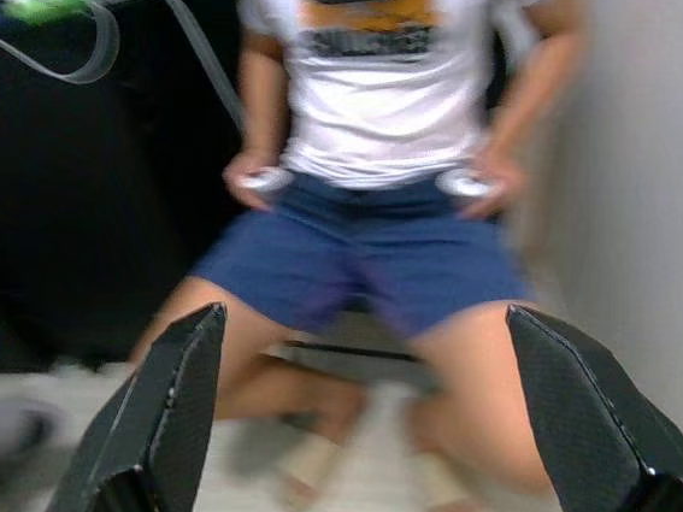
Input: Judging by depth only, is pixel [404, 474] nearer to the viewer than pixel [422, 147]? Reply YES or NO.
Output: NO
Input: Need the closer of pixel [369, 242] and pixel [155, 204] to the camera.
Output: pixel [369, 242]
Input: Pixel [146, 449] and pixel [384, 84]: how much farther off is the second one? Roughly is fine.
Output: 62 cm
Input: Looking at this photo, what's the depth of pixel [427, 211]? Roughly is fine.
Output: 70 cm
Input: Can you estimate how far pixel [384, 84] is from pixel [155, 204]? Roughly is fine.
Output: 48 cm
